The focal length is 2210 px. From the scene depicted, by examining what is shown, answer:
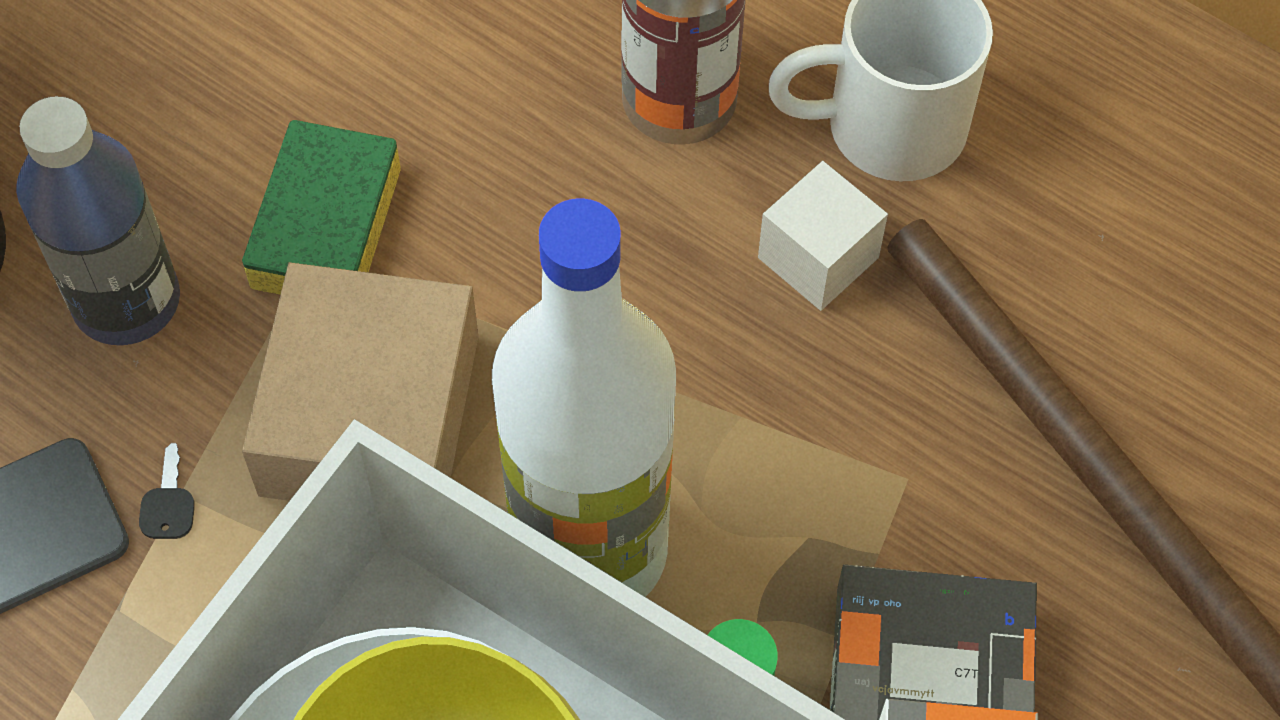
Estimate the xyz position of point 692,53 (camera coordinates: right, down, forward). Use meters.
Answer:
(0.026, -0.154, 1.110)

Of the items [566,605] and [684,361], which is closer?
[566,605]

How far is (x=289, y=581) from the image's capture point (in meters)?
0.986

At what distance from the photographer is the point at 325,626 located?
3.463ft

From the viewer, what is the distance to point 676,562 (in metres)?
1.075

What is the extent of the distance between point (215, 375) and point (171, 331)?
3.5 centimetres

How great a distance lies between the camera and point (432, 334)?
42.11 inches

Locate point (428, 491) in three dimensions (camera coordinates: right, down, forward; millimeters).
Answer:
(-93, 58, 969)

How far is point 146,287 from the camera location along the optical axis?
1093 mm

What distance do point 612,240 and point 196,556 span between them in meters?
0.363

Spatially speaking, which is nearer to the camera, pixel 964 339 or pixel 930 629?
pixel 930 629

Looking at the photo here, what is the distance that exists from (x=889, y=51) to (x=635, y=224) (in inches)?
6.66

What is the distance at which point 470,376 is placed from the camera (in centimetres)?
111.9

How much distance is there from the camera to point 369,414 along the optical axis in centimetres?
105.0

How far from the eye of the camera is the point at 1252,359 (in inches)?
44.43

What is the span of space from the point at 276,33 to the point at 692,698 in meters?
0.460

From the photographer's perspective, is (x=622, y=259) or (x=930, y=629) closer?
(x=930, y=629)
